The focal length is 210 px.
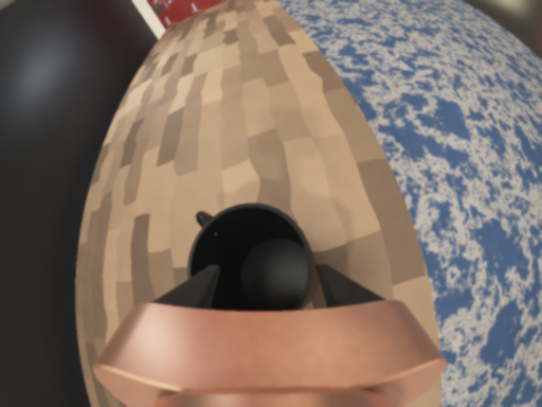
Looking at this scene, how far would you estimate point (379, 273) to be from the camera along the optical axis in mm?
187

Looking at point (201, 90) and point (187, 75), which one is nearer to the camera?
point (201, 90)

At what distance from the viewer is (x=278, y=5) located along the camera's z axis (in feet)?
1.76

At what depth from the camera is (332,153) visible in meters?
0.25

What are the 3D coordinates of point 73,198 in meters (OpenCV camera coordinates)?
(-0.526, -0.013, 0.402)

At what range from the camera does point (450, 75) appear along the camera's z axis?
39.59 inches

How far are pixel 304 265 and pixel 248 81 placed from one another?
1.104ft

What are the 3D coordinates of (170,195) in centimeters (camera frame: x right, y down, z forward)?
(-14.9, -1.2, 29.6)

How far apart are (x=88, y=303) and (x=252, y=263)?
1.140ft

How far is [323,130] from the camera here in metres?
0.27

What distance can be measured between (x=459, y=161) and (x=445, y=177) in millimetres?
165

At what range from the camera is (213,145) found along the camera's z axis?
1.018 ft

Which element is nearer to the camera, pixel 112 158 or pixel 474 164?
pixel 112 158

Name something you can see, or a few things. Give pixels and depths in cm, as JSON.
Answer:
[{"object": "mug", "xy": [255, 259], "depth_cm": 22.3}]

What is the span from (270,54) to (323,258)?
0.41m

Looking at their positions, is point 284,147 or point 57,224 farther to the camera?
point 57,224

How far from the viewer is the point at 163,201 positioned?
0.970 feet

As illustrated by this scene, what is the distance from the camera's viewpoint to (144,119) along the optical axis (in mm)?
417
